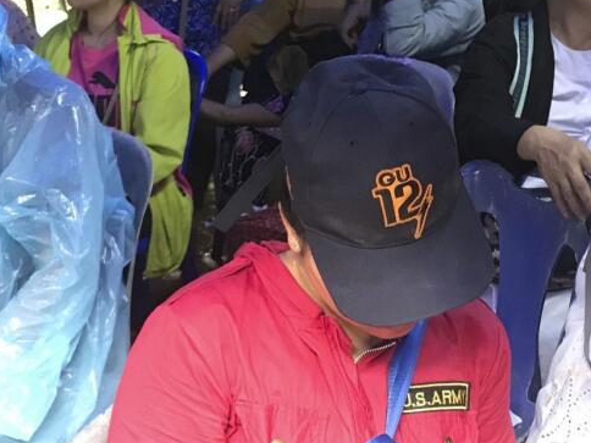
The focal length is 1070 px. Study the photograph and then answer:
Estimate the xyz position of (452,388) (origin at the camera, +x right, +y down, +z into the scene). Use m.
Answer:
(0.23, 0.24, 1.55)

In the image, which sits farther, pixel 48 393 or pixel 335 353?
pixel 48 393

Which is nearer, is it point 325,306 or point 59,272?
point 325,306

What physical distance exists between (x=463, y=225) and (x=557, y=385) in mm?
674

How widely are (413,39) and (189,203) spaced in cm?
108

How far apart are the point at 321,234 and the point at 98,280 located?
40.4 inches

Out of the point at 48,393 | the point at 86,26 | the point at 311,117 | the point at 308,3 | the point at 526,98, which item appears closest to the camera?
the point at 311,117

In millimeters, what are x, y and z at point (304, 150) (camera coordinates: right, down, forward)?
(12, -90, 1382)

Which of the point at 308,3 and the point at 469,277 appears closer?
the point at 469,277

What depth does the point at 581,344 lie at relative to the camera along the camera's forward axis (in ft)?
6.63

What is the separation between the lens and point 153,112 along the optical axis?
3.36m

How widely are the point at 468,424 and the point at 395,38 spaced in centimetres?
249

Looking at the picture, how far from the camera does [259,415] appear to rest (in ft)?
4.70

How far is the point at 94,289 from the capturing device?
7.54 feet

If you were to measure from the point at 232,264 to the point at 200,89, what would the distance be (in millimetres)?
2023

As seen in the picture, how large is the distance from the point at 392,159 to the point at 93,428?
620 mm

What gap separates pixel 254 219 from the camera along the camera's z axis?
327 cm

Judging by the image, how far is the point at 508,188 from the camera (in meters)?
2.59

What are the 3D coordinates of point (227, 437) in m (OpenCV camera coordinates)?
(-0.09, 0.29, 1.44)

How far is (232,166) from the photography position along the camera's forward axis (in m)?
4.53

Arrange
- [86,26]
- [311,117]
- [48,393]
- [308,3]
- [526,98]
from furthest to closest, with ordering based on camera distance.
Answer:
[308,3] → [86,26] → [526,98] → [48,393] → [311,117]

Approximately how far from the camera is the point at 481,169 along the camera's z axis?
8.53 feet

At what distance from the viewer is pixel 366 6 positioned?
4.44 metres
